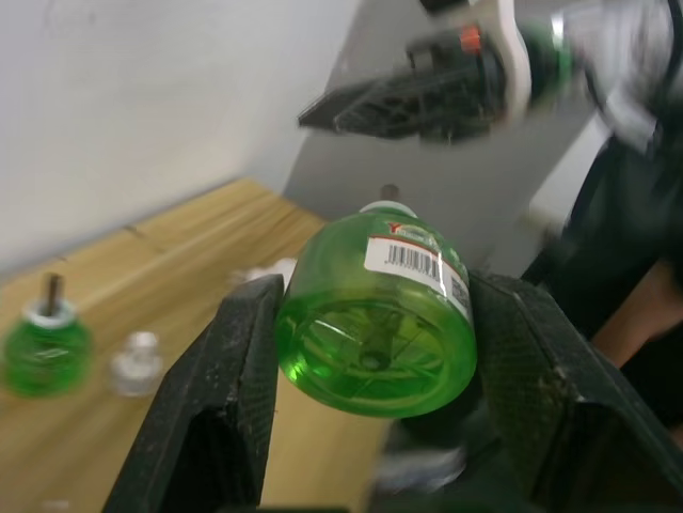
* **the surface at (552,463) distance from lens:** 0.063 metres
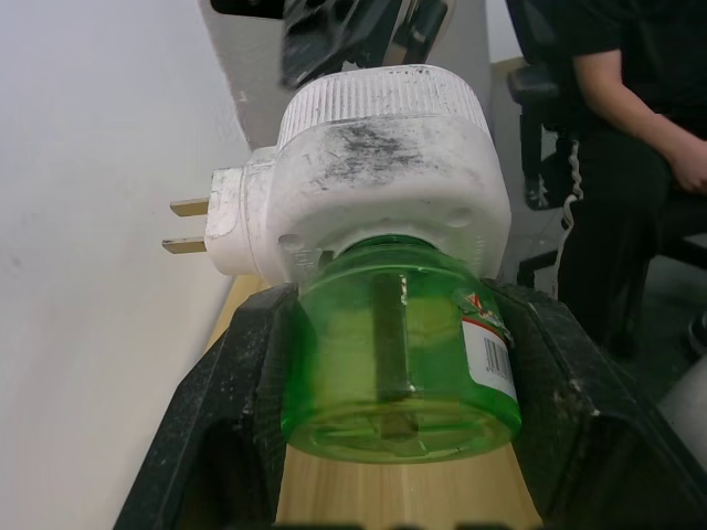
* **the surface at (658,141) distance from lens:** 0.864 metres
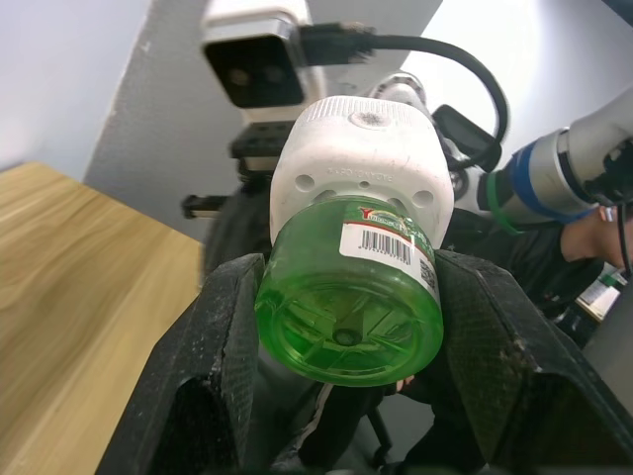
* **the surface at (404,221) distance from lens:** 0.094 metres
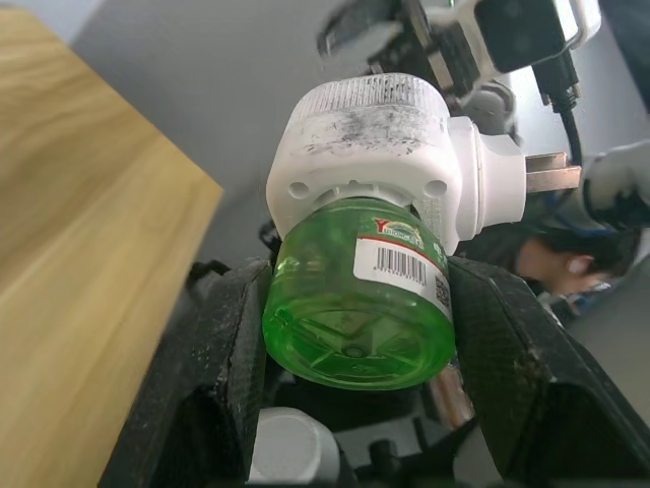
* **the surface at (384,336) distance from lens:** 0.081 metres
